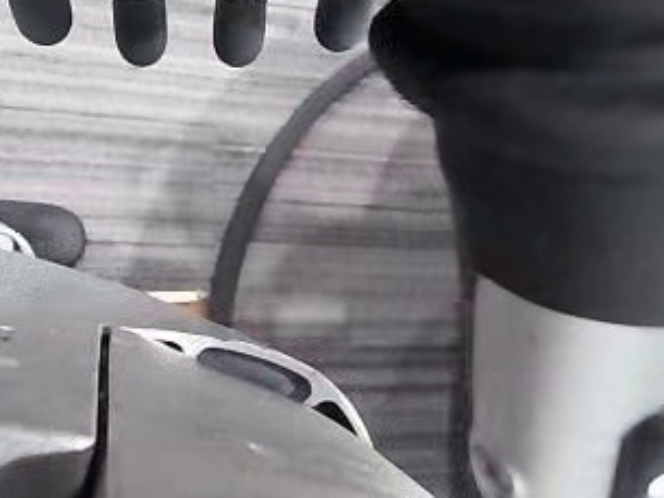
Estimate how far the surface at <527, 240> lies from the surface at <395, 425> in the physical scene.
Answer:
625mm
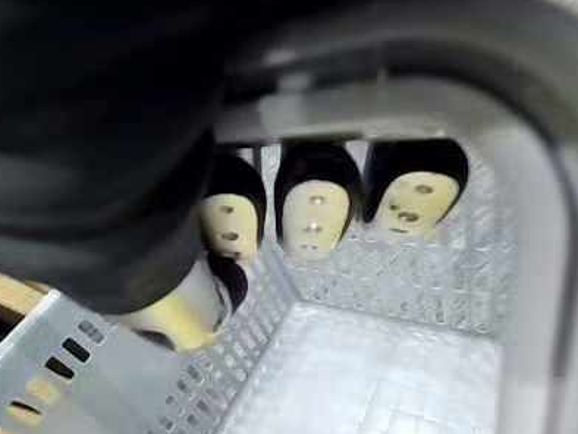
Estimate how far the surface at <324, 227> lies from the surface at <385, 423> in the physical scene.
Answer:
258mm
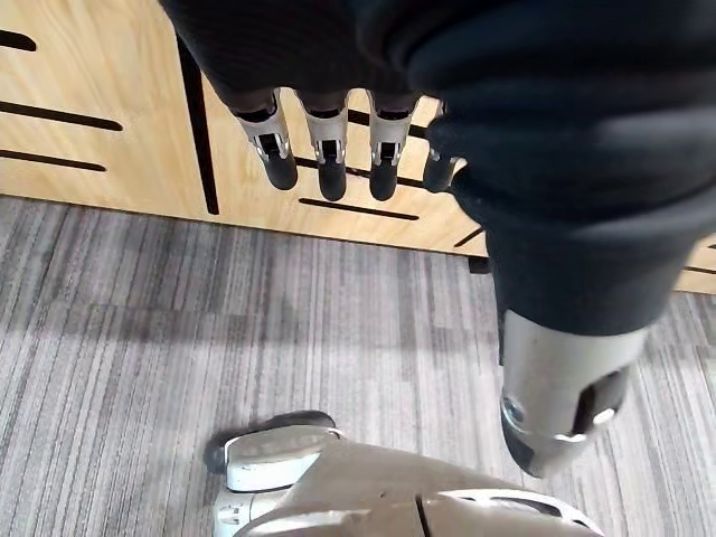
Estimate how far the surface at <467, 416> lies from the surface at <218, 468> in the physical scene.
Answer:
448mm
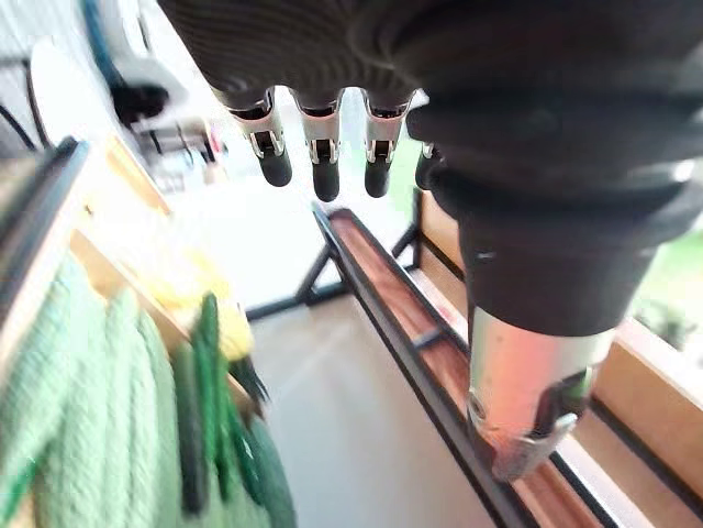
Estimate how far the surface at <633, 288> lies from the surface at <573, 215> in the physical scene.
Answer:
23mm
